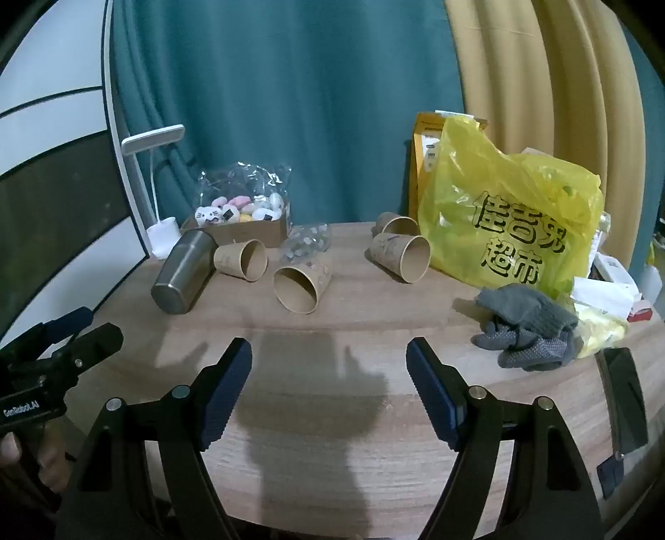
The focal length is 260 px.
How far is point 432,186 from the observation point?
375mm

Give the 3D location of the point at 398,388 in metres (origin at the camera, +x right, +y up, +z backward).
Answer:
(0.072, -0.123, -0.242)

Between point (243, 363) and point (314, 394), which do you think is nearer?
point (243, 363)

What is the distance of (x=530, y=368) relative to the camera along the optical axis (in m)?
0.219

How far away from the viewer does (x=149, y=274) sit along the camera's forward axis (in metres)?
0.495

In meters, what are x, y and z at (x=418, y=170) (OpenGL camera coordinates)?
(0.168, 0.194, -0.442)

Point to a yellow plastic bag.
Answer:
(507,216)

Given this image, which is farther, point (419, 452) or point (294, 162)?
point (294, 162)

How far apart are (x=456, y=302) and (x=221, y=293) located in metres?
0.378

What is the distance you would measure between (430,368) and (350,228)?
0.516 metres

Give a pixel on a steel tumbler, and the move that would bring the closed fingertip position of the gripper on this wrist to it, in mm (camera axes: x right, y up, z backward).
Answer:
(183, 272), offset (-237, 34, -233)

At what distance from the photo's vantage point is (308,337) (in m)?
0.318

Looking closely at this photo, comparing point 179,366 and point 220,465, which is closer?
point 220,465

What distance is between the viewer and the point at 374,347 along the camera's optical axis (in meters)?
0.293

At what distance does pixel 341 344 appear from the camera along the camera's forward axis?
0.993ft

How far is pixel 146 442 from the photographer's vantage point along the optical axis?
183 mm

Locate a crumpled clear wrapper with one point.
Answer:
(305, 242)

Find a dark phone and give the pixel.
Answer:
(624, 398)

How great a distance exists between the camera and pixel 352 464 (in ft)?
0.588

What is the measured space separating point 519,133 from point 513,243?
34.1cm

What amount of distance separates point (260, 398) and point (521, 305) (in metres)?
0.318
